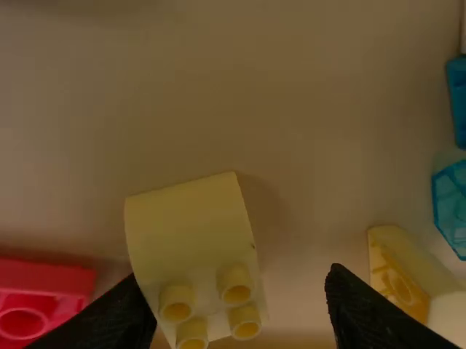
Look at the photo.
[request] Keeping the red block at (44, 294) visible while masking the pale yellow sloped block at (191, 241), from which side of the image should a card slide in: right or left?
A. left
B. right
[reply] B
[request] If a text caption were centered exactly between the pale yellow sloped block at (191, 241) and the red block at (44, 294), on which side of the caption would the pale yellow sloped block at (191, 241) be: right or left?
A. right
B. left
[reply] A
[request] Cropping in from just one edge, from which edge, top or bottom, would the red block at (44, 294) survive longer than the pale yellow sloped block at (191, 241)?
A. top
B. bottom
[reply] A
